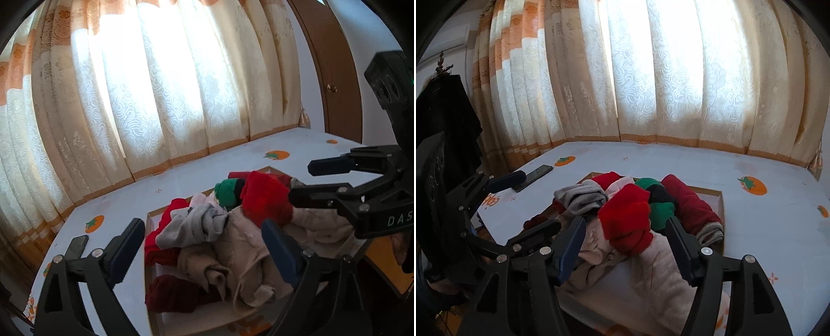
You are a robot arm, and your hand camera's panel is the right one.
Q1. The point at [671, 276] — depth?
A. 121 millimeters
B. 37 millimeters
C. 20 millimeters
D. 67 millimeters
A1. A.

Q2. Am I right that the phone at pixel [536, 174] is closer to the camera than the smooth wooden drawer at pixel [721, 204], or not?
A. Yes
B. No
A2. B.

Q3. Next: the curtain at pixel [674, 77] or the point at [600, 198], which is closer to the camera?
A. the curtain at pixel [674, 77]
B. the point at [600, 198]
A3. B.

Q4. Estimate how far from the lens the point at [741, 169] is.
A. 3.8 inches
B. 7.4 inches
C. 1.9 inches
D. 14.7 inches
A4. D.

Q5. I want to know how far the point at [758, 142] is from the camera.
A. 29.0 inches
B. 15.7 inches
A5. B.

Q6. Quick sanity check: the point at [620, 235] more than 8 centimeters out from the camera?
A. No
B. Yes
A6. B.

